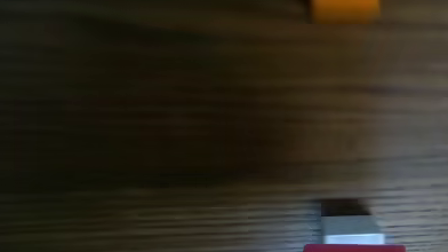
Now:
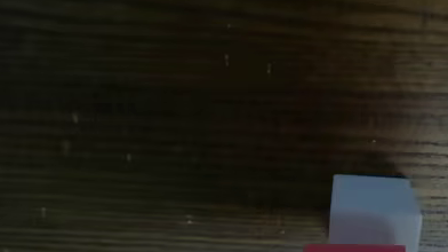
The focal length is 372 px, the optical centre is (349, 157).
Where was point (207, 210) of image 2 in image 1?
[233, 251]
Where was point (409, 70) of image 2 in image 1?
[366, 143]
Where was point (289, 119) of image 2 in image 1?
[290, 181]
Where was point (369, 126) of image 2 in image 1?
[344, 181]
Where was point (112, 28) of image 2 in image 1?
[171, 130]
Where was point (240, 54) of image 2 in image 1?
[257, 141]
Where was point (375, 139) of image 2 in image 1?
[348, 189]
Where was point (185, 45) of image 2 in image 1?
[220, 138]
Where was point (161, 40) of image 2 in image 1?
[204, 136]
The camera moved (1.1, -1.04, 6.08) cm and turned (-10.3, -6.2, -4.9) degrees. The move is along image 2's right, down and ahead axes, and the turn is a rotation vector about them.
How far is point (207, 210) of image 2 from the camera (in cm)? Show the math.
Same point in image 1: (233, 251)
Lens distortion: small
Without the rotation = (233, 251) rotated by (10.3, 6.2, 4.9) degrees = (274, 173)
Disparity in x = 274 − 207 = 67 px
Pixels from centre = 274 − 349 = -75 px
Depth = (focal length × move right − pixels from centre × move ahead) ÷ disparity = (372 × 1.1 − (-75) × 6.08) ÷ 67 = (409.2 − (-456)) ÷ 67 = 865.2 ÷ 67 = 12.9 cm
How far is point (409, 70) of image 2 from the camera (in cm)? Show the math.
Same point in image 1: (366, 143)
Lens distortion: small
Without the rotation = (366, 143) rotated by (10.3, 6.2, 4.9) degrees = (412, 78)
Disparity in y = 78 − 70 = 8 px, too small to triangulate
Estimated depth ≈ 11.6 cm
